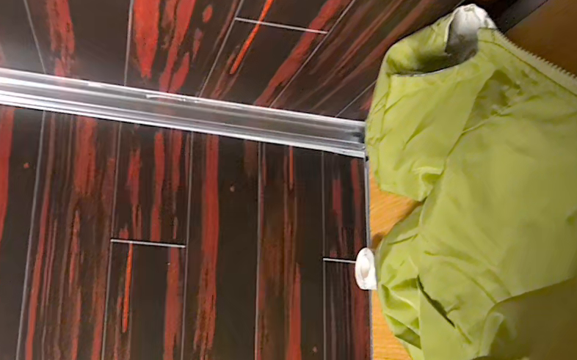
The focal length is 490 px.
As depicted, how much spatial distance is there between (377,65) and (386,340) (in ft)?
1.118

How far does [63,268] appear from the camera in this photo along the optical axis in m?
0.646

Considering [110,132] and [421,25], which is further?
[110,132]

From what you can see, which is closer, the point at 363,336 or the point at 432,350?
the point at 432,350

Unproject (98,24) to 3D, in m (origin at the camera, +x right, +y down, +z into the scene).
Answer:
(-0.219, -0.165, 0.558)

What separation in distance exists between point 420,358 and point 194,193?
383 millimetres

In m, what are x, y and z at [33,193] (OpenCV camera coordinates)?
(-0.364, 0.018, 0.659)

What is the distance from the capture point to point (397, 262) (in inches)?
22.51

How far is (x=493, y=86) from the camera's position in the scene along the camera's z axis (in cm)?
46.5

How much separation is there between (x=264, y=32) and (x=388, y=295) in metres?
0.323

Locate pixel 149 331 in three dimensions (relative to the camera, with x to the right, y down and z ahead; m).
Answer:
(-0.199, 0.205, 0.667)

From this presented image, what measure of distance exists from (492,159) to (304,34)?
0.256 meters

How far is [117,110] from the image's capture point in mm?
721

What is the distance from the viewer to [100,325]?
2.113ft

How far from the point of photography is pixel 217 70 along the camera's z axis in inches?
26.32

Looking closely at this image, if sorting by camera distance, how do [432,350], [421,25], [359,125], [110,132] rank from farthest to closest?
[359,125] > [110,132] > [421,25] > [432,350]

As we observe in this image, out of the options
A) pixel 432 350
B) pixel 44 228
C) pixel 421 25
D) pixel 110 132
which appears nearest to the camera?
pixel 432 350

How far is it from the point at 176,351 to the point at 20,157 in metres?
0.346

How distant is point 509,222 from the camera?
1.448ft

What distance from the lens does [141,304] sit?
0.673 meters

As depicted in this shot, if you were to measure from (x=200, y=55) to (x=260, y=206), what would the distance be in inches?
9.91

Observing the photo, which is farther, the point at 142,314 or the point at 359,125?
the point at 359,125

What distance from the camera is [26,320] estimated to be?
0.609 meters
